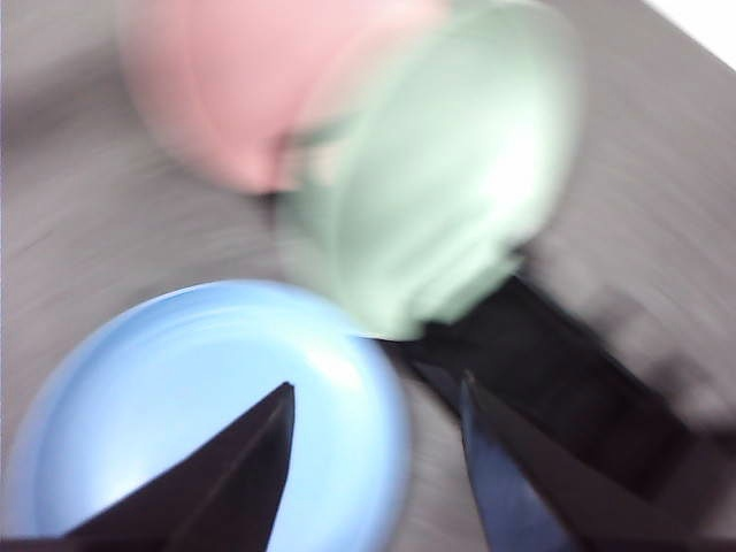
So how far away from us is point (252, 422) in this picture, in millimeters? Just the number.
100
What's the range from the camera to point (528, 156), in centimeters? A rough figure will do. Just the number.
35
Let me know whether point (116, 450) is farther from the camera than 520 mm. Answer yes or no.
No
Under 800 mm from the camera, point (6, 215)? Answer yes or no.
Yes
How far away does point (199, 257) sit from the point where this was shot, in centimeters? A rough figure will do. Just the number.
36
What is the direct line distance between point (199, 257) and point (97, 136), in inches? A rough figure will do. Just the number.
5
